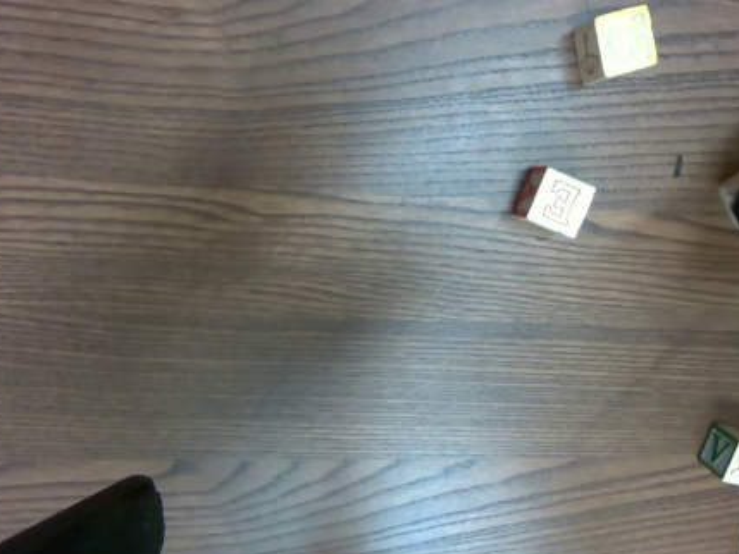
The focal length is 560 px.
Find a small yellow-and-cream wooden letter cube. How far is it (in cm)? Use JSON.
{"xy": [617, 45], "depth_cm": 28.4}
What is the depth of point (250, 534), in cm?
35.4
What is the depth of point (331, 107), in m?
0.301
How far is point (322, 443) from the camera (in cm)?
34.6
